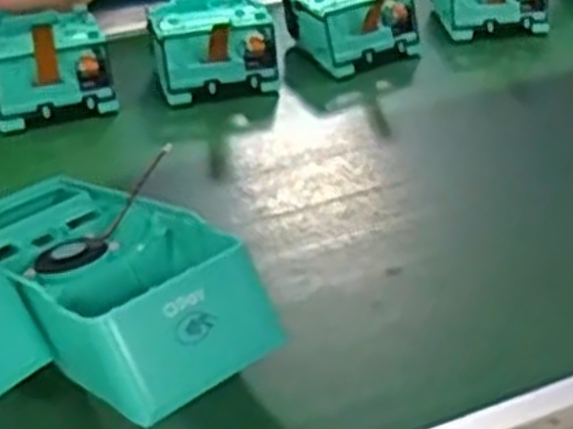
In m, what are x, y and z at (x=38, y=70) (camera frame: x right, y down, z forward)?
(-0.149, -0.087, 0.596)

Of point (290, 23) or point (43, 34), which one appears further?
point (290, 23)

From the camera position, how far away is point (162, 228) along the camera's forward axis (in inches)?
18.12

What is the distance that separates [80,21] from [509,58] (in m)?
0.286

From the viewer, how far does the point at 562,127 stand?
0.604 meters

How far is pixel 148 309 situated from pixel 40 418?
7.2 cm

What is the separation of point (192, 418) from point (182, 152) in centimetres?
20.3

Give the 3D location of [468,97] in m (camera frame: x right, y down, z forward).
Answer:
(0.114, -0.073, 0.620)

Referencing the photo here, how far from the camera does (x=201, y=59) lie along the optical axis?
62.0cm

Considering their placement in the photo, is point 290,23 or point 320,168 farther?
point 290,23

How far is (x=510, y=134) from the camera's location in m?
0.605

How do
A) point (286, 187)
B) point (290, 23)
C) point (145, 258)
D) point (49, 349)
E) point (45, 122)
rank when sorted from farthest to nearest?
point (290, 23)
point (45, 122)
point (286, 187)
point (145, 258)
point (49, 349)

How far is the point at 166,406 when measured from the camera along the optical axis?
0.380 meters

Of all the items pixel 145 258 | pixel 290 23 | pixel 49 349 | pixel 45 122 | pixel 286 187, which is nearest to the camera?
pixel 49 349

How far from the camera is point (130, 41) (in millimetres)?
683

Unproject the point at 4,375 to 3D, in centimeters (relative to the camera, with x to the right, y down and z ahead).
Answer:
(-11.2, 6.4, 39.1)

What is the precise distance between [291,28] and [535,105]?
17.1cm

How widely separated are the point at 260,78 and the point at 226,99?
0.026 metres

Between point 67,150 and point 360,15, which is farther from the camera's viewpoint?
point 360,15

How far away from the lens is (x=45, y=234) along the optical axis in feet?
1.585

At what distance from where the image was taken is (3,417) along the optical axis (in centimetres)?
41.1

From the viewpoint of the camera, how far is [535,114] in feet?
2.006

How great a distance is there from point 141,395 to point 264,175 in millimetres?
198
